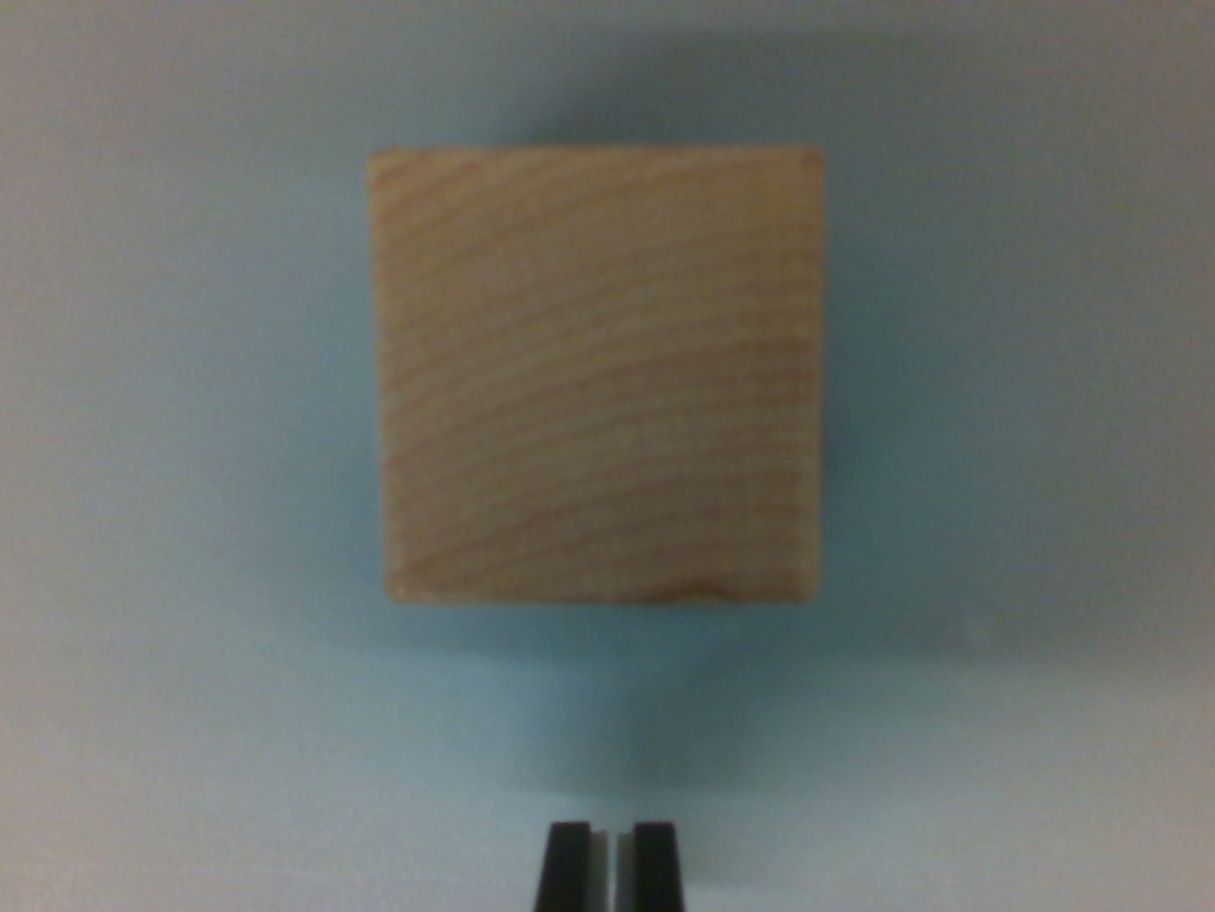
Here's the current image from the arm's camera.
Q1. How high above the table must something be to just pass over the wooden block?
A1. around 42 mm

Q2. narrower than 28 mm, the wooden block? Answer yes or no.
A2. no

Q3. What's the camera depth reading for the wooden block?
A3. around 111 mm

